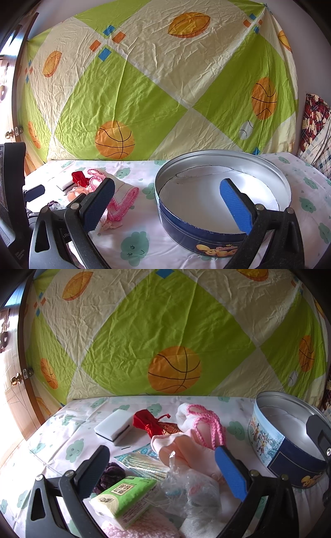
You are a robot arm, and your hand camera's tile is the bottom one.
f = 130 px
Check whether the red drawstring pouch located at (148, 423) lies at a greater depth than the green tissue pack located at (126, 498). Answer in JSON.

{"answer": true}

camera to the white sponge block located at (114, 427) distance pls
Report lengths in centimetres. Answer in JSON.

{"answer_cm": 23.9}

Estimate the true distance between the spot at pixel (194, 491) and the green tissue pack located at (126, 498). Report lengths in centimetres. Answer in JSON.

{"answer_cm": 6.5}

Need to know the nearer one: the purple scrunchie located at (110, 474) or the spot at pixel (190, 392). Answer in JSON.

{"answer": "purple scrunchie located at (110, 474)"}

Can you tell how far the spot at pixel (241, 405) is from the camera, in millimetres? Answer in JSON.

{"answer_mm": 316}

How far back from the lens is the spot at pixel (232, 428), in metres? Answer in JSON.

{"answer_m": 0.246}

